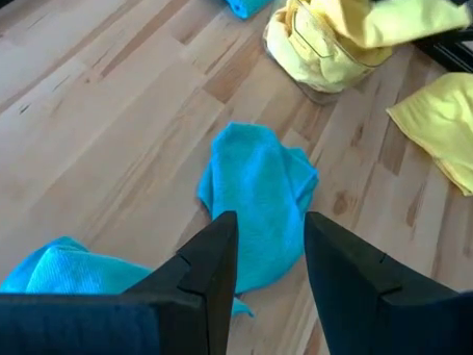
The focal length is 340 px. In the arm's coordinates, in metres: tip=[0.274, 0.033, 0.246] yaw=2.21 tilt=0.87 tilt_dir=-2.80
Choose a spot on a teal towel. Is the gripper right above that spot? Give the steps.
Teal towel: pixel (62, 270)
Going straight down, the gripper lands at: (169, 304)
Gap right in the picture ≈ -0.091 m
Gap up in the picture ≈ 0.017 m
Picture right, in the arm's axes = (cos(yaw), sin(yaw)) = (cos(2.21), sin(2.21)) = (-0.597, 0.803)
Picture up, in the arm's axes = (-sin(yaw), cos(yaw)) = (-0.803, -0.597)
Move = gap right × picture right + gap up × picture up = -0.091 × (-0.597, 0.803) + 0.017 × (-0.803, -0.597) = (0.041, -0.083) m
Target = tip + move = (0.274, 0.033) + (0.041, -0.083) = (0.315, -0.050) m
Length of the move = √(0.041² + (-0.083)²) = 0.093 m
Lined up (within 0.02 m)? 0.093 ≥ 0.02, so no
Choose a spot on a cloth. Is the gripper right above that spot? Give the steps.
Cloth: pixel (259, 179)
Going straight down, the gripper lands at: (169, 304)
Gap right in the picture ≈ 0.085 m
Gap up in the picture ≈ 0.133 m
Picture right, in the arm's axes = (cos(yaw), sin(yaw)) = (cos(2.21), sin(2.21)) = (-0.597, 0.803)
Picture up, in the arm's axes = (-sin(yaw), cos(yaw)) = (-0.803, -0.597)
Move = gap right × picture right + gap up × picture up = 0.085 × (-0.597, 0.803) + 0.133 × (-0.803, -0.597) = (-0.158, -0.011) m
Target = tip + move = (0.274, 0.033) + (-0.158, -0.011) = (0.116, 0.022) m
Length of the move = √((-0.158)² + (-0.011)²) = 0.158 m
Lined up (within 0.02 m)? 0.158 ≥ 0.02, so no
